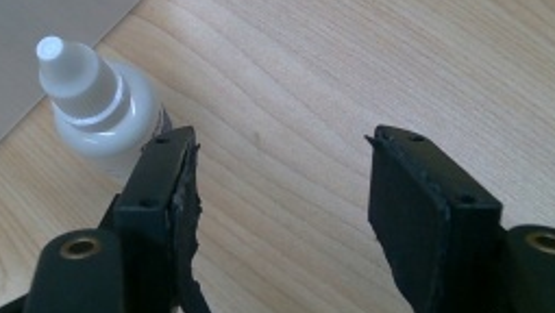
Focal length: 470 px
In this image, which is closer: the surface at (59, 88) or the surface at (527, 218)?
surface at (59, 88)

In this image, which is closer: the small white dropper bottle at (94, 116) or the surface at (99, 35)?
small white dropper bottle at (94, 116)

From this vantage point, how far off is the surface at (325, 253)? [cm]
17.2

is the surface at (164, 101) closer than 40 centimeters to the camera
Yep.

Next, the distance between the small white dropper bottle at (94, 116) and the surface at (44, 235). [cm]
7.6

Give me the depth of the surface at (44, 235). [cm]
17.2

